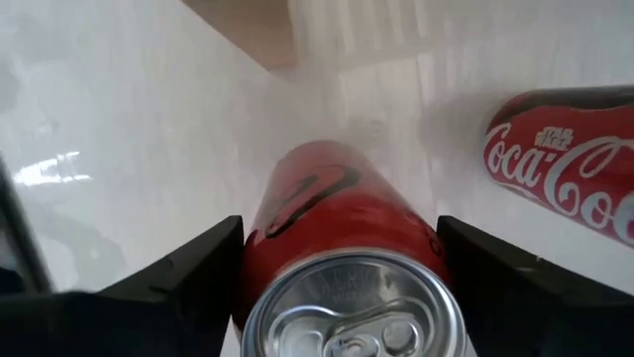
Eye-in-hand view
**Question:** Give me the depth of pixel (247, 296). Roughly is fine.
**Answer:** 8 centimetres

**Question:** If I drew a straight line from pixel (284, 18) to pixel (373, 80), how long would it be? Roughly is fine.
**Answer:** 6 centimetres

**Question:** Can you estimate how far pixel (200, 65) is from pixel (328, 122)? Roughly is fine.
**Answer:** 8 centimetres

